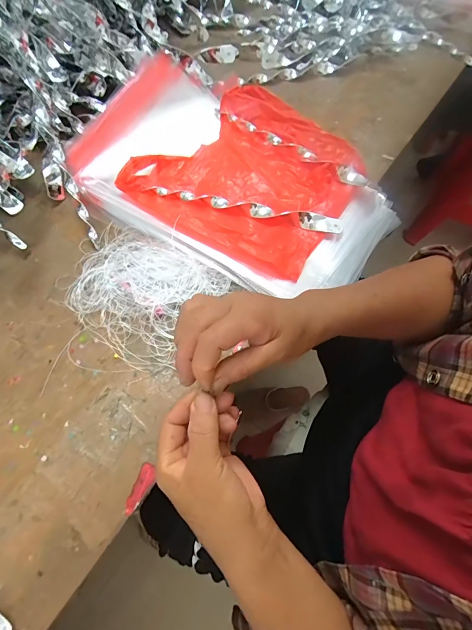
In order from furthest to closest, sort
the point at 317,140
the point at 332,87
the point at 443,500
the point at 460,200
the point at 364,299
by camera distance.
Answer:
the point at 460,200, the point at 332,87, the point at 317,140, the point at 364,299, the point at 443,500

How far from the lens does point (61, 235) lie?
19.36 inches

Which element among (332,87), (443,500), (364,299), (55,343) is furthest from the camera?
(332,87)

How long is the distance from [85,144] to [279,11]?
476 mm

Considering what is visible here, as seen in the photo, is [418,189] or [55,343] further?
[418,189]

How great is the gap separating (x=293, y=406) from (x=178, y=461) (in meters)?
0.836

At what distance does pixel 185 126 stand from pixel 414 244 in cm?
114.8

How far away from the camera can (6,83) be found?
1.771 ft

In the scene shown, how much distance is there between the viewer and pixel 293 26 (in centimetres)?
66.5

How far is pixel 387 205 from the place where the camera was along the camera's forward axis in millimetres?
514

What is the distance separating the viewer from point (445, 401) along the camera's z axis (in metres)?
0.278

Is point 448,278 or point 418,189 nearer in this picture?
point 448,278

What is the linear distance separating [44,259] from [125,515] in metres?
0.334

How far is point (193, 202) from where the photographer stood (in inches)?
19.45

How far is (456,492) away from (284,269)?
0.284m

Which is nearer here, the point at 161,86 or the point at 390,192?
the point at 161,86

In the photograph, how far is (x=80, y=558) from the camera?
0.330 m

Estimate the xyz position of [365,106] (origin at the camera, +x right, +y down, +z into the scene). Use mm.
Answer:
(221, -355, 601)

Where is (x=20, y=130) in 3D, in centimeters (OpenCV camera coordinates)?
(-33.9, -29.1, 55.6)

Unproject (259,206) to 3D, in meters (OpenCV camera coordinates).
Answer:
(0.032, -0.149, 0.484)

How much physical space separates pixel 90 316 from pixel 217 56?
510 millimetres

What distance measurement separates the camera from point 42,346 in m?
0.421

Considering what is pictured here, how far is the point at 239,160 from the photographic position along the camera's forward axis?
522 mm
